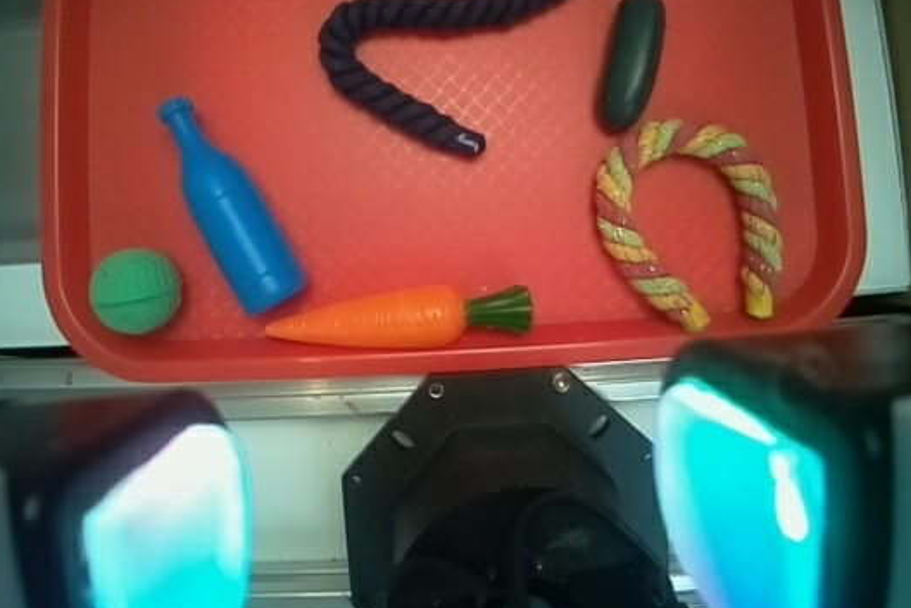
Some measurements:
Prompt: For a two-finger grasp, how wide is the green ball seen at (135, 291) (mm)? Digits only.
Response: 40

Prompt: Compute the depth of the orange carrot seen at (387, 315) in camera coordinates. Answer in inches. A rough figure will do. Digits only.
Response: 10

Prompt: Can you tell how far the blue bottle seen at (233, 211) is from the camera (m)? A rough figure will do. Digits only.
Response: 0.25

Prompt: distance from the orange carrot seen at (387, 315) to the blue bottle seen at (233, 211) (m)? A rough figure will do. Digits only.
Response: 0.08

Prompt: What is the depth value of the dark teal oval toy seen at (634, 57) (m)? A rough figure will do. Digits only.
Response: 0.25

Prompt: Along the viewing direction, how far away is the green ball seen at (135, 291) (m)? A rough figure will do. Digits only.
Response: 0.25

